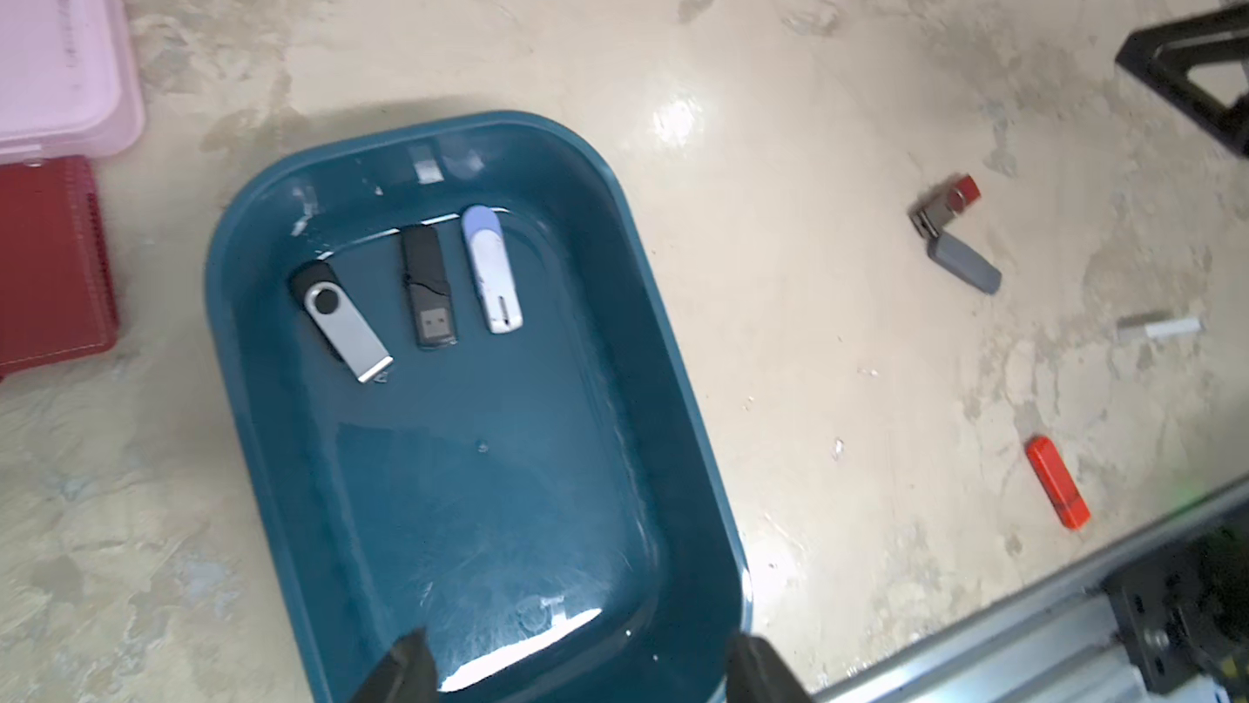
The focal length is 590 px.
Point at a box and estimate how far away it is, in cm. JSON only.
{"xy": [502, 495], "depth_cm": 27.7}
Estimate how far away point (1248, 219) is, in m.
0.48
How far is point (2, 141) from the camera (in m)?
0.22
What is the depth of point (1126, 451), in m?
0.40
